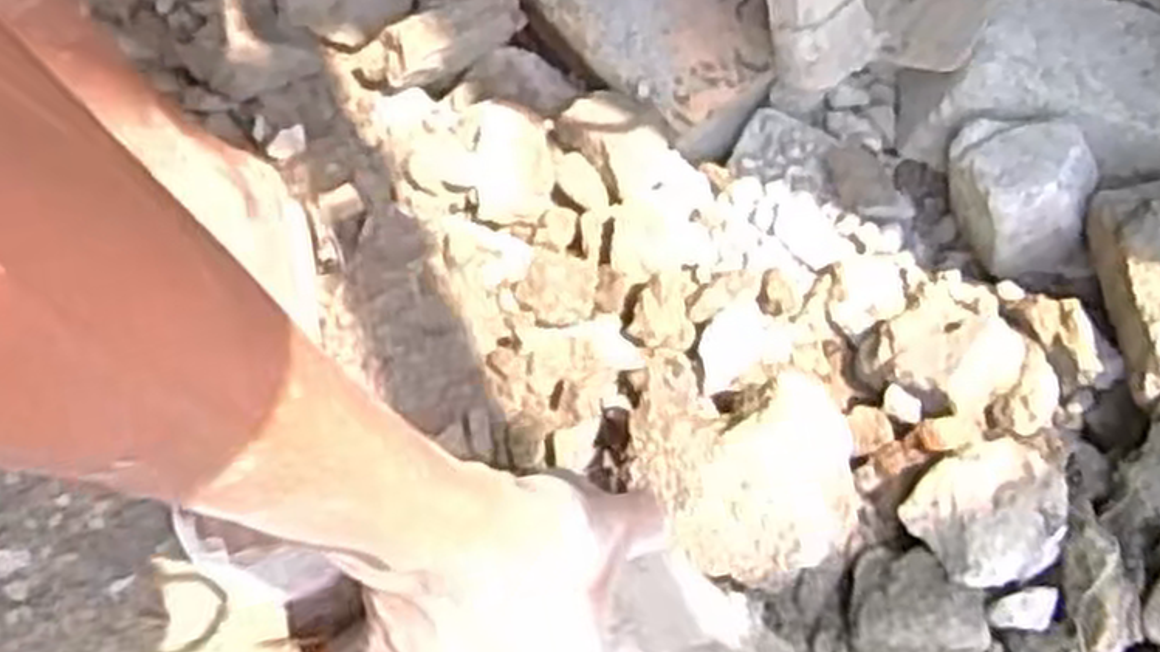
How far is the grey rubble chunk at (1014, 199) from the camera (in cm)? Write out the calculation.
Edge pixels: (1023, 122), (1023, 281)
Actual size ≈ 10.1 cm
Size in the image = 281 - 122 = 159 px
Focal length ≈ 1230 px
Distance from the camera = focal length · actual size / size in the image = 1230 · 10.1 / 159 = 78.1 cm
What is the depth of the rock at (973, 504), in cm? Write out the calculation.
Edge pixels: (897, 512), (1068, 512)
Actual size ≈ 8.3 cm
Size in the image = 1068 - 897 = 171 px
Distance from the camera = focal length · actual size / size in the image = 1230 · 8.3 / 171 = 59.7 cm
